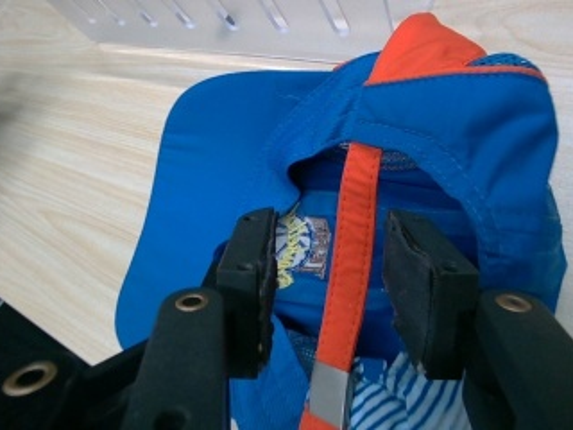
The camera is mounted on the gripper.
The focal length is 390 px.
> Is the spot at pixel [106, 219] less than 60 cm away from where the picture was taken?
yes
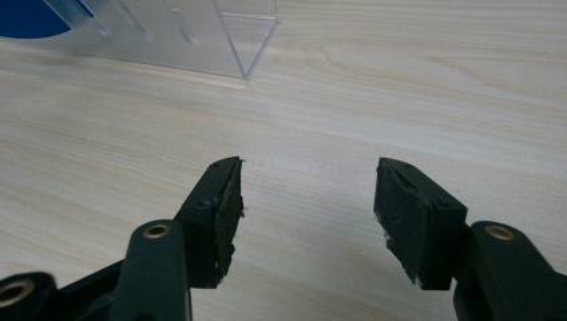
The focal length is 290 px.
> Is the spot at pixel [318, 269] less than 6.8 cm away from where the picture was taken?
no
